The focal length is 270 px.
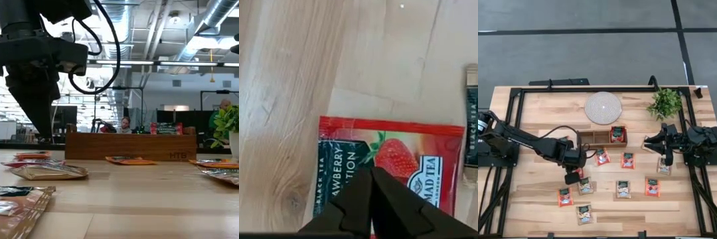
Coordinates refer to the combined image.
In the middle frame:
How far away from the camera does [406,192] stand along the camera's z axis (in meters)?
0.08

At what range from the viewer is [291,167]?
0.458ft

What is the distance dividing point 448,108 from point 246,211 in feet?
0.39

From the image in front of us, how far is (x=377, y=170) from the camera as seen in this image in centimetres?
10.3

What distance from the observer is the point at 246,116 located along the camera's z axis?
0.14m

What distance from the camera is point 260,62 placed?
0.14 metres

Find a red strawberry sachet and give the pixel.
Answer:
(392, 172)

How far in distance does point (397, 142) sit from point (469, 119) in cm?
4.0

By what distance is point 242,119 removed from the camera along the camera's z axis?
0.450 feet

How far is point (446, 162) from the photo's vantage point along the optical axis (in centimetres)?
14.6

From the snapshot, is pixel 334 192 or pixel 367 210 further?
pixel 334 192

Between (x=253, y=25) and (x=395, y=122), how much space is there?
0.285 ft

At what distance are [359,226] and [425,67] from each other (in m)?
0.10

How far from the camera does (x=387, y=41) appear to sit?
5.66 inches

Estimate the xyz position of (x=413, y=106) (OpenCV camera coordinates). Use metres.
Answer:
(0.029, -0.006, 0.145)

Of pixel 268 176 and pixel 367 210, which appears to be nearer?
pixel 367 210

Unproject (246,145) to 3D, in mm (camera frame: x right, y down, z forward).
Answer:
(-57, 13, 137)
